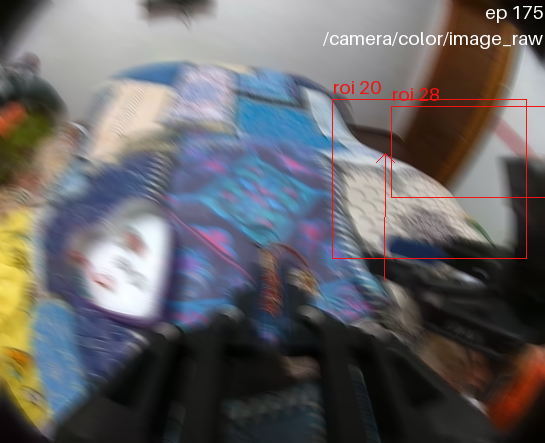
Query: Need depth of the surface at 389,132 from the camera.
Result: Roughly 1848 mm.
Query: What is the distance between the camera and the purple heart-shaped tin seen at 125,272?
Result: Roughly 117 mm.
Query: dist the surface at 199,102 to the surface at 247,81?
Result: Roughly 189 mm.
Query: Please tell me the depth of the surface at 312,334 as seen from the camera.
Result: Roughly 71 mm.
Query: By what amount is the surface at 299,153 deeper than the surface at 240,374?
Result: Roughly 160 mm.
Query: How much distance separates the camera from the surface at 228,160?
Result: Roughly 230 mm.
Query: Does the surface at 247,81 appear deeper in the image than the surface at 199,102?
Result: Yes.
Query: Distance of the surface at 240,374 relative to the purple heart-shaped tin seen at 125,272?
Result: Roughly 105 mm.
